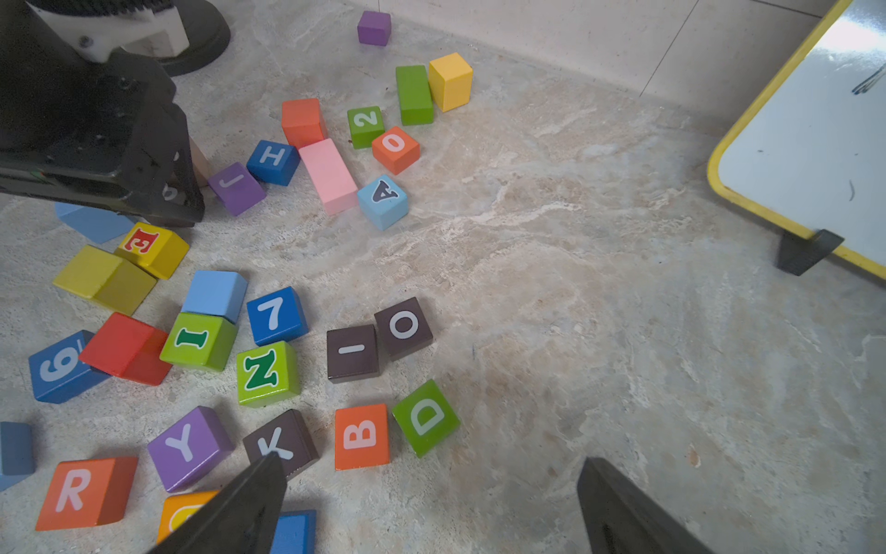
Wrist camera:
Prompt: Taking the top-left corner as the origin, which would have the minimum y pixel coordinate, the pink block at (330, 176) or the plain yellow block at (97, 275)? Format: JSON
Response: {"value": "the pink block"}

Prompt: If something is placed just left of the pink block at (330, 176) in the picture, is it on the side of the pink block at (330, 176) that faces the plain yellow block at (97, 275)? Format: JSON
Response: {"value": "yes"}

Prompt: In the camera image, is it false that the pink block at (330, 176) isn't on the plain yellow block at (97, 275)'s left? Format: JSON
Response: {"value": "no"}

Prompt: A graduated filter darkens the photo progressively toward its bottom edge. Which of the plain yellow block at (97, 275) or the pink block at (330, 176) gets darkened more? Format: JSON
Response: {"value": "the plain yellow block"}

